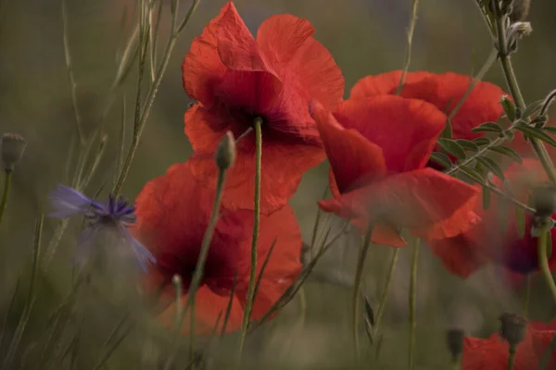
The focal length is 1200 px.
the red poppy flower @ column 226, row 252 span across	8 cm
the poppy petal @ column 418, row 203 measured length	5 cm
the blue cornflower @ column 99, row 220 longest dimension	5 cm
